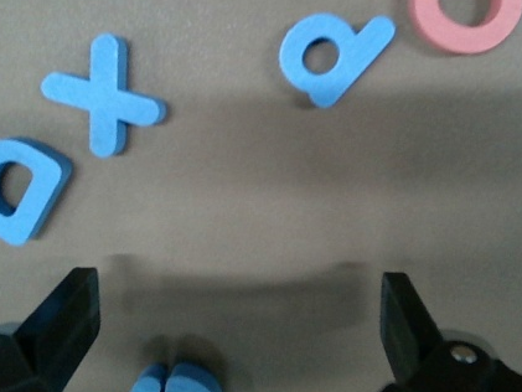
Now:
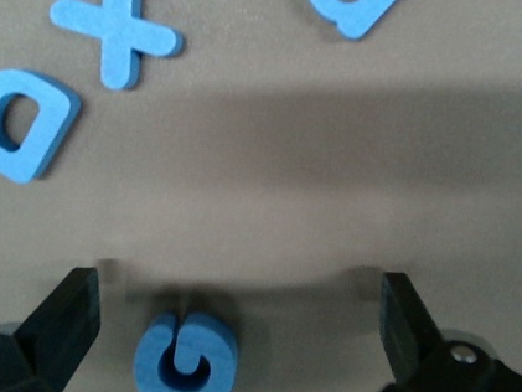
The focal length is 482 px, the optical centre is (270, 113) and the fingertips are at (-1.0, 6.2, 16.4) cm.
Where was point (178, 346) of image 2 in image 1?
out of view
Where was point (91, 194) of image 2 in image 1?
[82, 252]
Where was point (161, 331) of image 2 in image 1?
[150, 383]
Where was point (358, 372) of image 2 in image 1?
out of view
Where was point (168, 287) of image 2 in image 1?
[156, 339]
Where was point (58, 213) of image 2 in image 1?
[52, 271]
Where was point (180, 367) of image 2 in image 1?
out of view
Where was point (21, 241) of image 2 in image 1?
[17, 297]
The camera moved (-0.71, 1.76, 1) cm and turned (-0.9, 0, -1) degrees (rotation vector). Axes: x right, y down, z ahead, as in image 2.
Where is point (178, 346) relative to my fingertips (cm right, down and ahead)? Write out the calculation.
Match in image 1: out of view, so can't triangulate
Depth ≈ 14.4 cm
Right of the camera = (x - centre x) * depth / focal length = (178 - 270) * 14.4 / 482 = -2.7 cm
Down from the camera = (y - centre y) * depth / focal length = (346 - 113) * 14.4 / 482 = 7.0 cm
From the fingertips = (right, down, depth) - fingertips = (-2.7, 7.0, 14.4) - (-1.0, 6.2, 16.4) = (-1.7, 0.8, -2.0) cm
Would closing now pinch that exact spot? yes
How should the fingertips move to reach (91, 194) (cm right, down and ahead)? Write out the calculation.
Match in image 1: (82, 252)
Lens distortion: small
With the camera's turn undone = (82, 252) rotated by (0.9, 0, 1) degrees = (80, 241)
Disparity in y = 241 - 194 = 47 px
Pixels from centre = 241 - 113 = 128 px
Depth = (focal length * move down - pixels from centre * move ahead) / disparity = (482 * 1.76 - 128 * 1) / 47 = (848.32 - 128) / 47 = 720.32 / 47 = 15.3 cm
Right of the camera = (x - centre x) * depth / focal length = (91 - 270) * 15.3 / 482 = -5.7 cm
Down from the camera = (y - centre y) * depth / focal length = (194 - 113) * 15.3 / 482 = 2.6 cm
From the fingertips = (right, down, depth) - fingertips = (-5.7, 2.6, 15.3) - (-1.0, 6.2, 16.4) = (-4.7, -3.6, -1.1) cm
Would closing now pinch that exact spot? no
